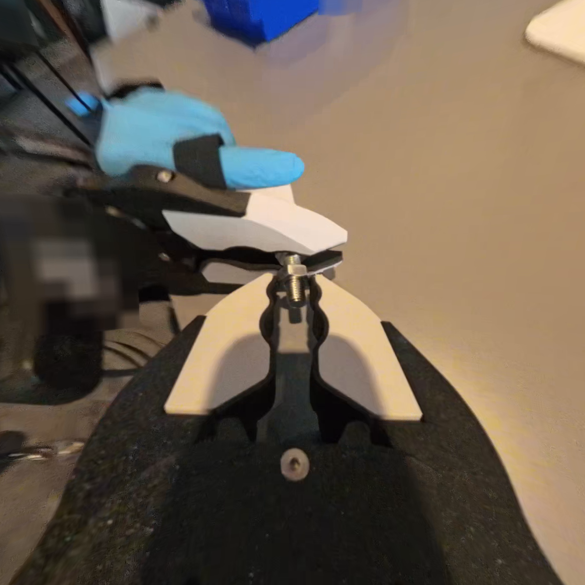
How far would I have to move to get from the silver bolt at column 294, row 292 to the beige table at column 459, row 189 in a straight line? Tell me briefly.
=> About 16.3 centimetres apart.
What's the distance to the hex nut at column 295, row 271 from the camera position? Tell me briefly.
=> Maybe 12.8 centimetres.
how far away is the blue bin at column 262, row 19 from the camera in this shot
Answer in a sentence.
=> Its depth is about 31.4 centimetres.
